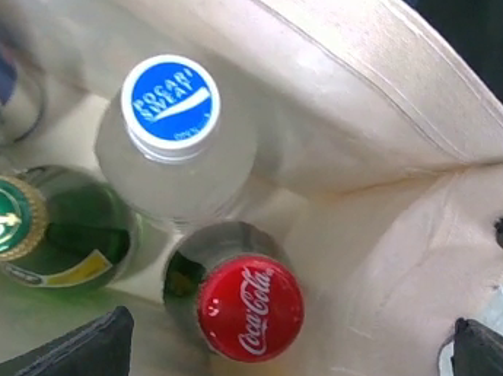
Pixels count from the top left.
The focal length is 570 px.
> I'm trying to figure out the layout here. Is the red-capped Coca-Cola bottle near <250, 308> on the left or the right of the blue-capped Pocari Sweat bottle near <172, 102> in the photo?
right
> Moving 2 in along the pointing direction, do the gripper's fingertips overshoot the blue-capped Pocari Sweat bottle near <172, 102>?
no
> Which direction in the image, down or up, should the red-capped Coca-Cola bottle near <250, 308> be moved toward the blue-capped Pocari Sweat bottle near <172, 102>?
up
